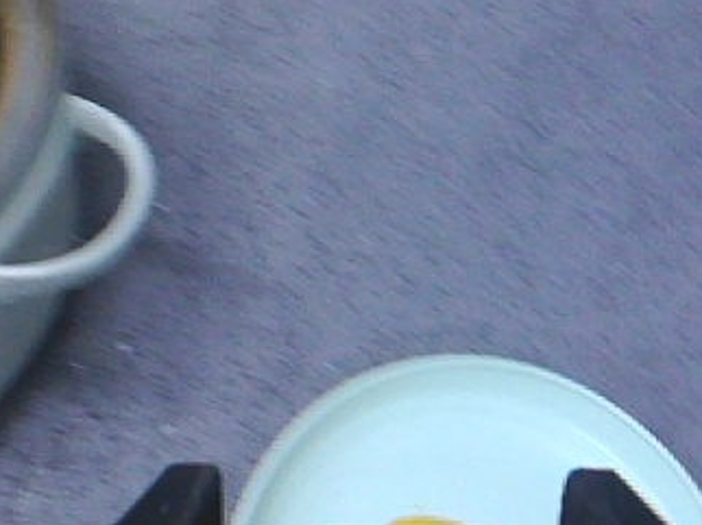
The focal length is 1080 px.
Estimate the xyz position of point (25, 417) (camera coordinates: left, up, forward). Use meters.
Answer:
(0.125, -0.060, 0.425)

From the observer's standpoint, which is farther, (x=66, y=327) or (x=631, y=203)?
(x=631, y=203)

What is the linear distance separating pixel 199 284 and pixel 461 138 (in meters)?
0.160

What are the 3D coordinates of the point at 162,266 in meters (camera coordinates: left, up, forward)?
(0.081, -0.002, 0.473)

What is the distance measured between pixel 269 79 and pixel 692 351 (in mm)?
244

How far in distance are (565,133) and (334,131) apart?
4.89 inches

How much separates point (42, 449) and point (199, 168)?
0.496 feet

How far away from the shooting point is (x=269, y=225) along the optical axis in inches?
19.52

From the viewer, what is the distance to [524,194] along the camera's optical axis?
535 mm

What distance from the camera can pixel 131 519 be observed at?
4.00 inches

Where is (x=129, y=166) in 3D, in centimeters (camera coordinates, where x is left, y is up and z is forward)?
(6.9, 3.0, 34.4)

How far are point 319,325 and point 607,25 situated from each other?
27.1cm

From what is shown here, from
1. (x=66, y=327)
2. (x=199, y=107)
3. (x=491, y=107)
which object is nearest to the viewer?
(x=66, y=327)

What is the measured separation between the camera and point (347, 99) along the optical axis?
0.547 m

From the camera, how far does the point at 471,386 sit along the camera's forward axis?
0.444m

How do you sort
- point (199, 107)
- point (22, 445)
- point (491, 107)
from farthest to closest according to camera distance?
point (491, 107) → point (199, 107) → point (22, 445)

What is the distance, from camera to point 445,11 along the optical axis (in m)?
0.596

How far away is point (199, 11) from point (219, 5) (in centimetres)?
1.2

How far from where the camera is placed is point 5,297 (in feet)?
1.061

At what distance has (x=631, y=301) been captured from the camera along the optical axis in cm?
51.2

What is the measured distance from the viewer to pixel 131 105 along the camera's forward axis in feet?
1.696

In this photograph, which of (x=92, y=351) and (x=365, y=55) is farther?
(x=365, y=55)

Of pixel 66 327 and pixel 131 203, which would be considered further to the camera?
pixel 66 327
